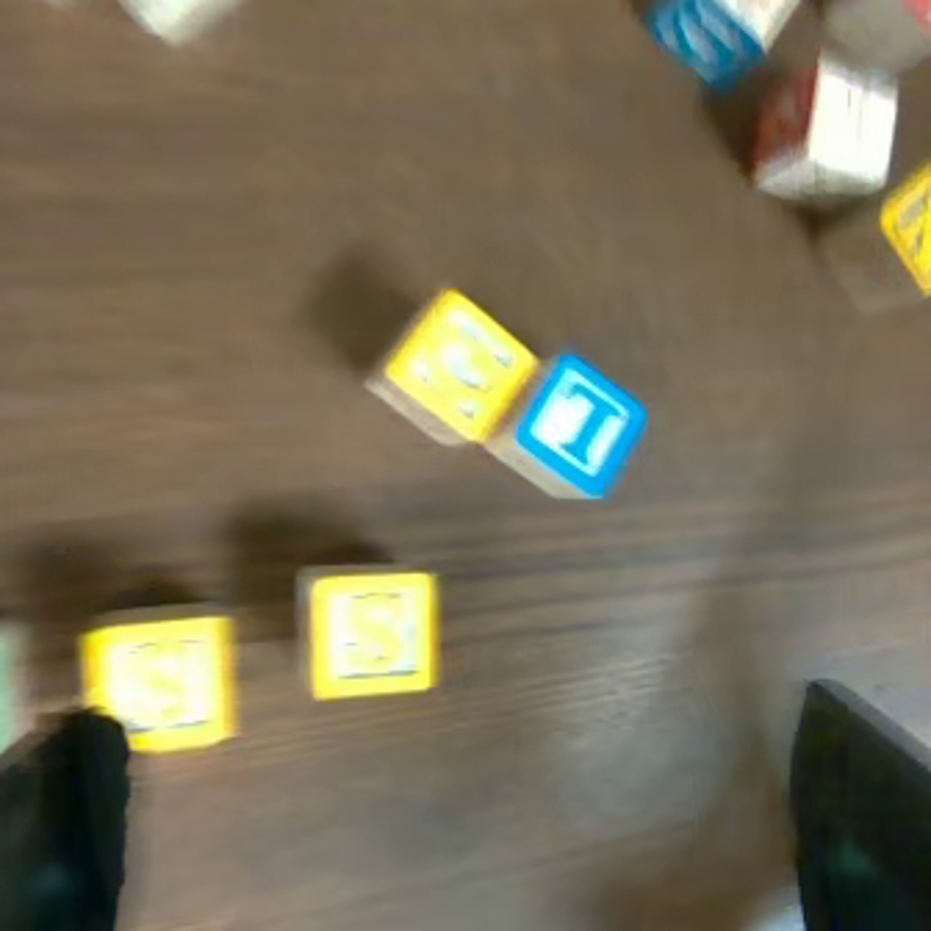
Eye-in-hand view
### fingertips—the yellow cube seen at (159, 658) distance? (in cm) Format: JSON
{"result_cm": 13.9}

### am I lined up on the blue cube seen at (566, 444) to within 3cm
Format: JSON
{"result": false}

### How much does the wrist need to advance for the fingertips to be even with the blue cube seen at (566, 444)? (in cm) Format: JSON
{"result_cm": 15.2}

